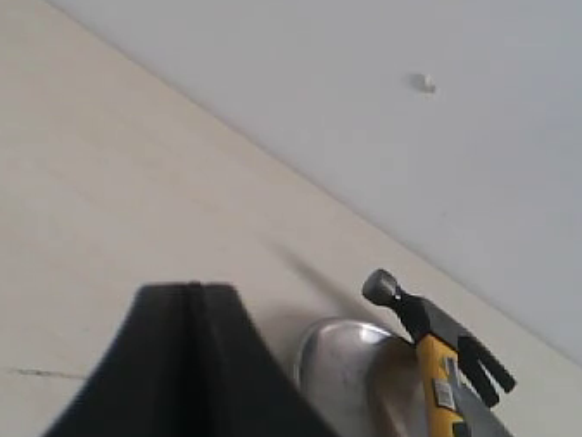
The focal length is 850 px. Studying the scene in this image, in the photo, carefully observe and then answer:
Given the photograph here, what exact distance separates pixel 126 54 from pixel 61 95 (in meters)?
0.118

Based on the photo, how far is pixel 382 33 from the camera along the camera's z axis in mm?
630

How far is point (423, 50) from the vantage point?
2.083 ft

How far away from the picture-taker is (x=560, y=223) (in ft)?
2.316

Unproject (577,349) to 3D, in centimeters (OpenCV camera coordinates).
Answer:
(23.6, 10.6, 77.1)

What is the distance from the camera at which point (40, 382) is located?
0.374 m

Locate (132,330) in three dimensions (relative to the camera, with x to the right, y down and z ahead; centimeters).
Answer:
(-1.9, 1.3, 10.0)

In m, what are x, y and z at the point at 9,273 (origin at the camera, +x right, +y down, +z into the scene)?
(-0.137, 0.028, 0.408)

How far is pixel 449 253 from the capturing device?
732mm

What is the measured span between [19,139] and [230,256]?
0.152 m

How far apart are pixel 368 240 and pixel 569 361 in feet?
0.687

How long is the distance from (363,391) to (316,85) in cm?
24.2

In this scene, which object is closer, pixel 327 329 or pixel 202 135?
pixel 327 329

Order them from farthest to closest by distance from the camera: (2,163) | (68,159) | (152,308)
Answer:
(68,159), (2,163), (152,308)

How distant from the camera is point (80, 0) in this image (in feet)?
2.093

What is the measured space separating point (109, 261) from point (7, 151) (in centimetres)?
8.9

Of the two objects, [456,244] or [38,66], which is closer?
[38,66]

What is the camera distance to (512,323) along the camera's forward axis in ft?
2.488

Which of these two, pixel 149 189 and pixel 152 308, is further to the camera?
pixel 149 189

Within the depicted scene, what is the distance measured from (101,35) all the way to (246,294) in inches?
10.21

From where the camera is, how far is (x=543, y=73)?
0.636 m

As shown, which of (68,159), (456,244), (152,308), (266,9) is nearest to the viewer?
(152,308)

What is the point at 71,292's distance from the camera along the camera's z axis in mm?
426
